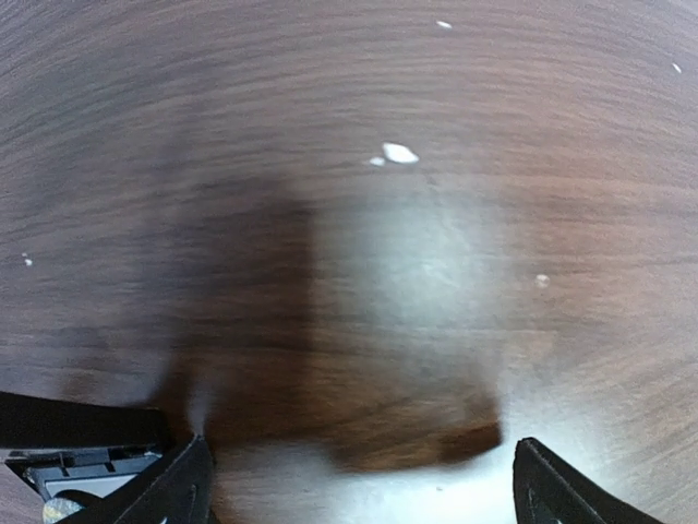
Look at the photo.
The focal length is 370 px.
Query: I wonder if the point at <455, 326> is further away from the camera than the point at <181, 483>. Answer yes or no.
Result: Yes
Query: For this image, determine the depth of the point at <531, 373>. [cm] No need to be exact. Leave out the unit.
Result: 10
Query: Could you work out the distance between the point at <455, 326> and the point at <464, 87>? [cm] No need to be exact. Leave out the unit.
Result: 7
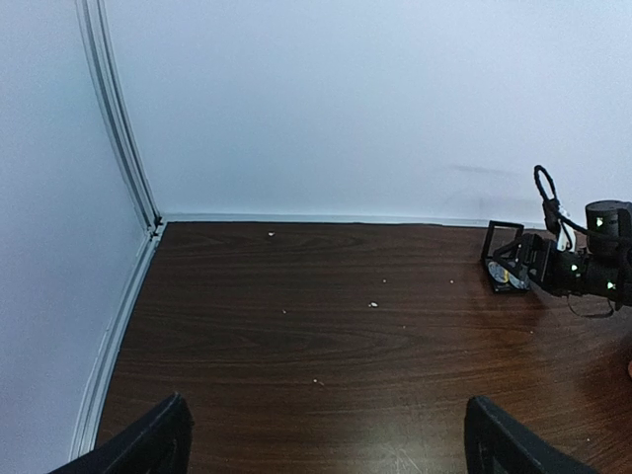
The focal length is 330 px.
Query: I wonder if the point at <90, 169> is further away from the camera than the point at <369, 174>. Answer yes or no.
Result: No
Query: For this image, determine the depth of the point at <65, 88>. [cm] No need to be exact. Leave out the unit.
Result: 32
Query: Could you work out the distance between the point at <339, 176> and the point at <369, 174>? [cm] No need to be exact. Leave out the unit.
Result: 5
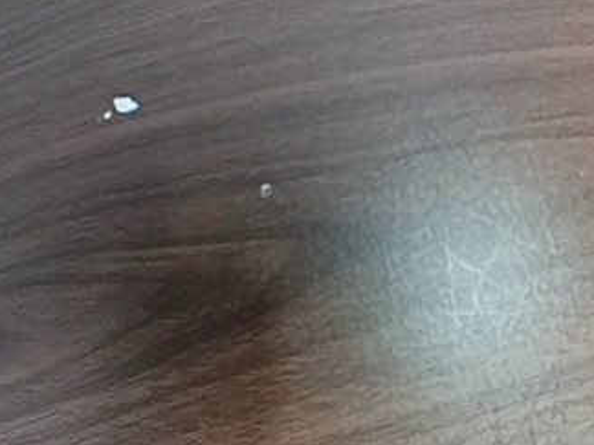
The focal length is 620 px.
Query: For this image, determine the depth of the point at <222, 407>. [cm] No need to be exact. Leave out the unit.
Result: 18
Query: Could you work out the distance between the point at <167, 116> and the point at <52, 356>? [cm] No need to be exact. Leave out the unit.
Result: 8
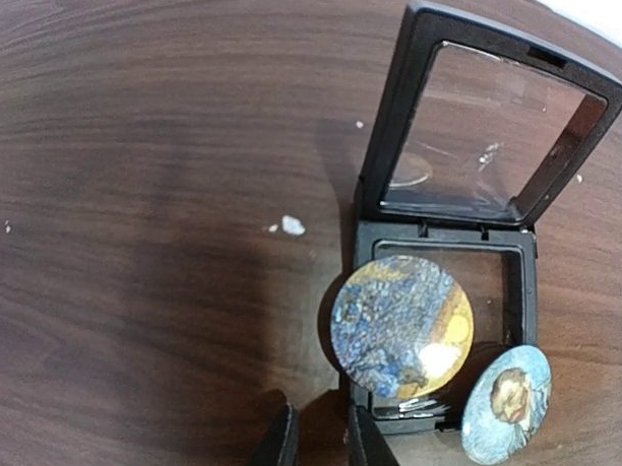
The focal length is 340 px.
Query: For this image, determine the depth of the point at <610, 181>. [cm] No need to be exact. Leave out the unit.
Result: 13
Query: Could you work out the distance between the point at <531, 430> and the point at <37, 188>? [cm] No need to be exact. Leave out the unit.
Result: 22
